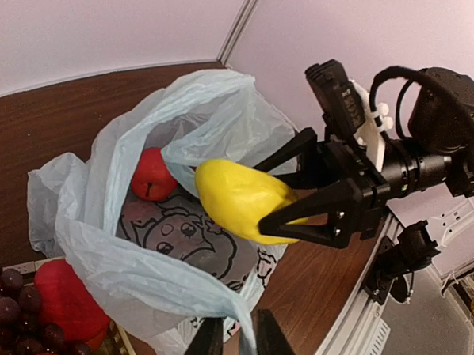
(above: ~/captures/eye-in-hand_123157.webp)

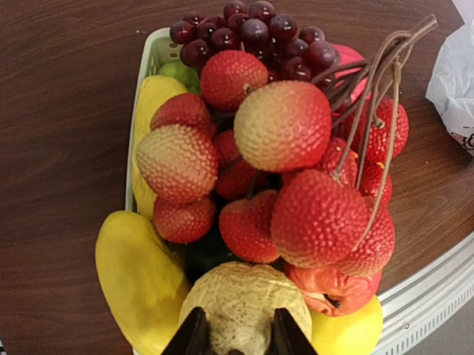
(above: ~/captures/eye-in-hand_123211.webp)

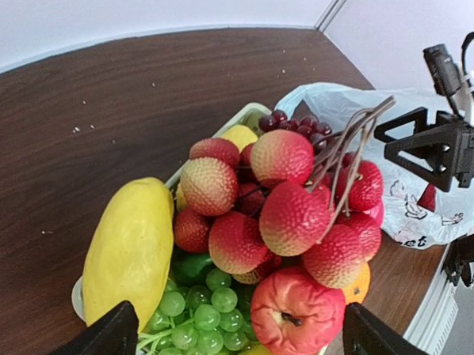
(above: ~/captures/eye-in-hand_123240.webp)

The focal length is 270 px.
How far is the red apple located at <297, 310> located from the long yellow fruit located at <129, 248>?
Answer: 10.8cm
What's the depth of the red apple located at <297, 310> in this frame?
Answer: 14.5cm
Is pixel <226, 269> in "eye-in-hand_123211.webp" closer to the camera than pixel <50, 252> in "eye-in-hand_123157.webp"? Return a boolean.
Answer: true
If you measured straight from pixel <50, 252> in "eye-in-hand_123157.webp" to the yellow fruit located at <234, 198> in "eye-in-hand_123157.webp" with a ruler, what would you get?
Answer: 25.8cm
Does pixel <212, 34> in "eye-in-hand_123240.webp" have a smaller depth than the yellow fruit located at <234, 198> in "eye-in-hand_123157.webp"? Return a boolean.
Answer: false
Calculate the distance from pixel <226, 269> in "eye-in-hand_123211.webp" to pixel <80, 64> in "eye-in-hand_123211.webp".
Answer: 30.7cm
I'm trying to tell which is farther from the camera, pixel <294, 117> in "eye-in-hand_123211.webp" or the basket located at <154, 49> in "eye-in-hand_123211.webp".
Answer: the basket located at <154, 49> in "eye-in-hand_123211.webp"
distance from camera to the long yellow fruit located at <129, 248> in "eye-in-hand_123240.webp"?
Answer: 14.6cm
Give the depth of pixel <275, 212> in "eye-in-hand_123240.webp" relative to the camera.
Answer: 13.4cm
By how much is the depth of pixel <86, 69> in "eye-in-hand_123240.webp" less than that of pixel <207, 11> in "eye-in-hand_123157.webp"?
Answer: 29.7cm
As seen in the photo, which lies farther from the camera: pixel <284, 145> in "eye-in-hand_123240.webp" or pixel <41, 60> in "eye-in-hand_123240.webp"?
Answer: pixel <41, 60> in "eye-in-hand_123240.webp"
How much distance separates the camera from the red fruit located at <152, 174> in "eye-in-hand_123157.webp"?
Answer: 35.6cm
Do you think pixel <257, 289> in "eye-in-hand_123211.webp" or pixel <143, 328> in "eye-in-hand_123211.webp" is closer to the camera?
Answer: pixel <257, 289> in "eye-in-hand_123211.webp"
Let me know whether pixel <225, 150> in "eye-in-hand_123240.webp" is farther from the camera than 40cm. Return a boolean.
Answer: false
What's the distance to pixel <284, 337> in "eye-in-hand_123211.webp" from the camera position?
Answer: 7.0cm
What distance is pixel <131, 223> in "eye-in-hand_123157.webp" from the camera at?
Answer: 35.9cm
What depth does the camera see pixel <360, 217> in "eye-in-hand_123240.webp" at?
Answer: 17.3cm
